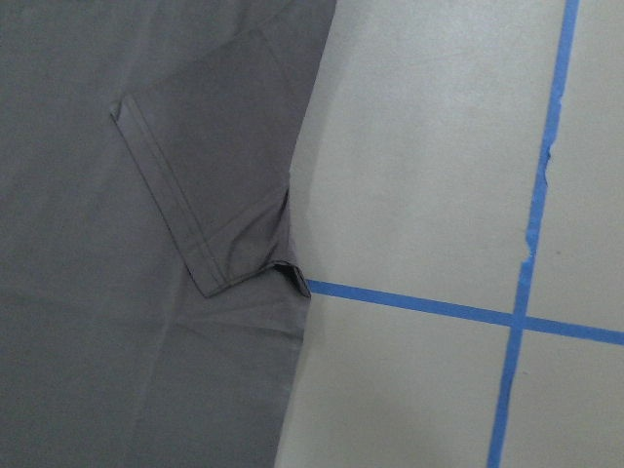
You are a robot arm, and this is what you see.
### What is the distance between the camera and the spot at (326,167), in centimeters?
35.7

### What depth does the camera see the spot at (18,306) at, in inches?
14.4

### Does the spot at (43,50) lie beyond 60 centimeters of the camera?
No.

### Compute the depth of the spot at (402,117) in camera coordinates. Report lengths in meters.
0.355

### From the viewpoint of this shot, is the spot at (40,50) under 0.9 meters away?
Yes.

